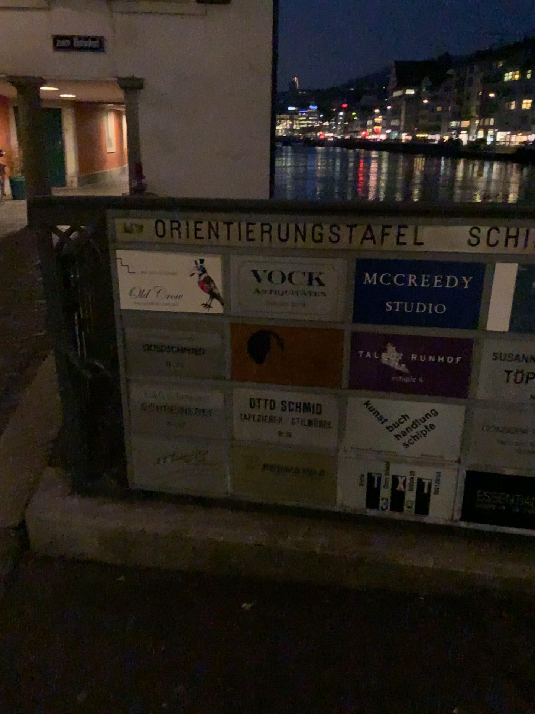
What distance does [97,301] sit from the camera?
6.12 ft

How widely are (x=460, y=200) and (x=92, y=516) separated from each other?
1.50 metres

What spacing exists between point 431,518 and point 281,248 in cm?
94

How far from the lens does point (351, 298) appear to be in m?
1.63

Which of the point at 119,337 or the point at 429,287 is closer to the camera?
the point at 429,287

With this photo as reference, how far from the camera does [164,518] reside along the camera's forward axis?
194cm

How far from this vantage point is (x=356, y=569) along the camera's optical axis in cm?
181

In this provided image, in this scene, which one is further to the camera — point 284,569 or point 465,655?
point 284,569

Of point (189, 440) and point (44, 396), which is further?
point (44, 396)

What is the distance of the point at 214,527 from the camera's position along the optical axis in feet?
6.27

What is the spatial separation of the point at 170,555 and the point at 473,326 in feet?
3.92

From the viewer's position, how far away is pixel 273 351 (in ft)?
5.68

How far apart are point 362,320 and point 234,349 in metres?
0.39

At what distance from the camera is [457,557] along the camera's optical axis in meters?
1.76

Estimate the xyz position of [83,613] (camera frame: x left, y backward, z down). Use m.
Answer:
(0.55, -1.76, 0.79)

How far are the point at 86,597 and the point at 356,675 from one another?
2.79 feet

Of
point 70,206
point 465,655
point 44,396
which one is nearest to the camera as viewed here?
point 465,655

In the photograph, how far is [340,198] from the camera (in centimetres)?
165

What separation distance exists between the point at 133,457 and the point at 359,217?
41.7 inches

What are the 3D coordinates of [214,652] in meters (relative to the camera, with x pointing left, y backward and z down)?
(0.14, -1.60, 0.82)

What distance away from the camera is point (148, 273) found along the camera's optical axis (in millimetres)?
1737

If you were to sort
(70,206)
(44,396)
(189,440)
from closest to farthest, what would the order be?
1. (70,206)
2. (189,440)
3. (44,396)

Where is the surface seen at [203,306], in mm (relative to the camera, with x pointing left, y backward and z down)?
(185, -1735, -124)
